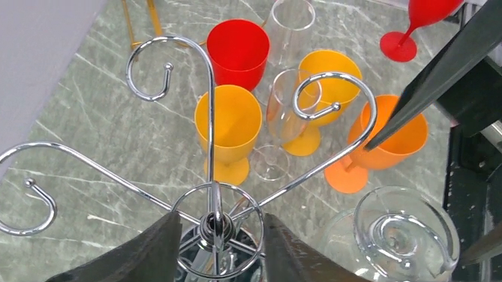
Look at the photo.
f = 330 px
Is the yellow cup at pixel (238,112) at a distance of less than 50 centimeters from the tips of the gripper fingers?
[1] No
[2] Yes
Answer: [2] Yes
